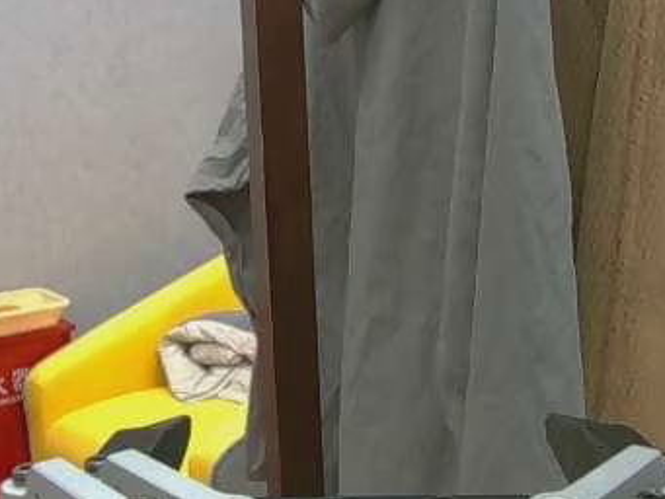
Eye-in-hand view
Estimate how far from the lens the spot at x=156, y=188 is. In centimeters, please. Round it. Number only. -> 229
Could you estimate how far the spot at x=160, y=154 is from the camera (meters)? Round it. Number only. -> 2.29
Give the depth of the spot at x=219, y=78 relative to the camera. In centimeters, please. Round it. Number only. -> 241
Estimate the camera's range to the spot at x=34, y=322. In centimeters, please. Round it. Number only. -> 181
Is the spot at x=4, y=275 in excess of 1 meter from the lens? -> yes
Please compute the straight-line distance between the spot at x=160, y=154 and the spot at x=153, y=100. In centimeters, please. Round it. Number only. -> 16
